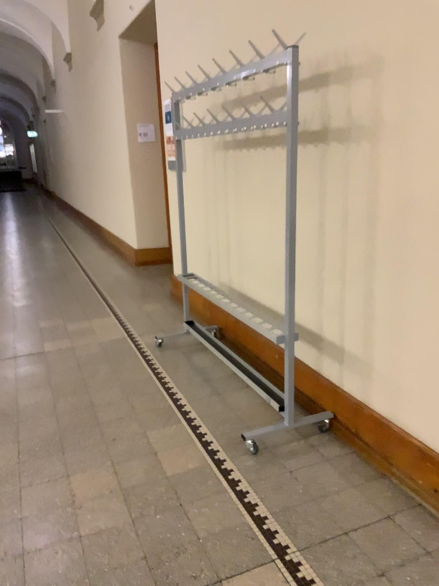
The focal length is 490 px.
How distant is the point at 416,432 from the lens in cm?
197

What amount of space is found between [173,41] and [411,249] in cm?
306

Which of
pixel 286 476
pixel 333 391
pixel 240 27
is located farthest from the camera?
pixel 240 27

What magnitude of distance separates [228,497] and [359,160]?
58.9 inches

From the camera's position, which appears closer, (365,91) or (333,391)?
(365,91)

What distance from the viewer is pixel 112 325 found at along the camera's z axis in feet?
13.3

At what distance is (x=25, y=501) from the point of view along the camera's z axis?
2.02 m

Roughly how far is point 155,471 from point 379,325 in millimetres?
1170

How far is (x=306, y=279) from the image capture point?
259cm

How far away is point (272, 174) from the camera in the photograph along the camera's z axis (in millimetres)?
2824

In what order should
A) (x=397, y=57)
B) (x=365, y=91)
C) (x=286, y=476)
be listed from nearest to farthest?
(x=397, y=57), (x=365, y=91), (x=286, y=476)

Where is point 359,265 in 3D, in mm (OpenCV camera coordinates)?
(620, -93, 2168)

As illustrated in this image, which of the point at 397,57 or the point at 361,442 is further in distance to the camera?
the point at 361,442

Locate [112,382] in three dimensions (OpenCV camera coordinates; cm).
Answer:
(-66, 60, 306)

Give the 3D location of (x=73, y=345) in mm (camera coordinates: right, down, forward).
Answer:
(-1085, 440, 3662)

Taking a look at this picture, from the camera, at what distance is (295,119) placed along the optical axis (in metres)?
2.11

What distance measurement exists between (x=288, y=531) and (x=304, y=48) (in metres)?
2.12

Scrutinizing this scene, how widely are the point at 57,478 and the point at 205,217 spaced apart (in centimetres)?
232

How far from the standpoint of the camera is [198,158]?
389 cm

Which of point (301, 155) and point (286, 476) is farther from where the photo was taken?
point (301, 155)

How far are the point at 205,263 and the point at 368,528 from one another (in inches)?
101

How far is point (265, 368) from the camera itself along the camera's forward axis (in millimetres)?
3064

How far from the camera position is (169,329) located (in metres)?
3.88
